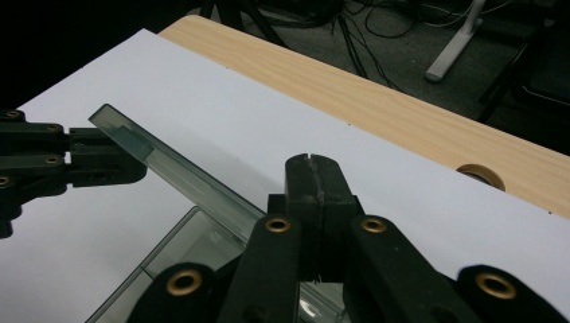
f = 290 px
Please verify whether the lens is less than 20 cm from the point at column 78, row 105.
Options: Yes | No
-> No
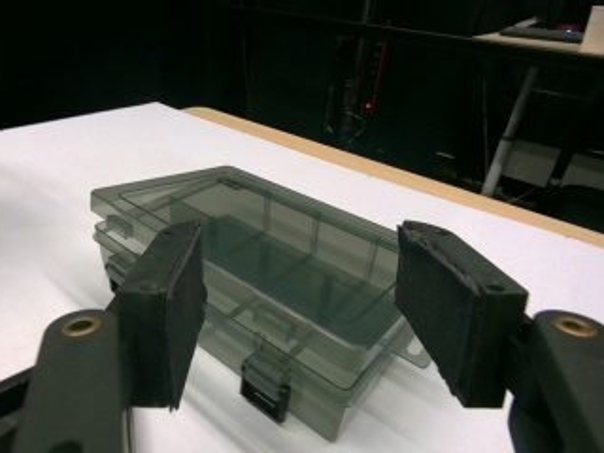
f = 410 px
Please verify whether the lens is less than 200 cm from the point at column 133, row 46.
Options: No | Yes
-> Yes
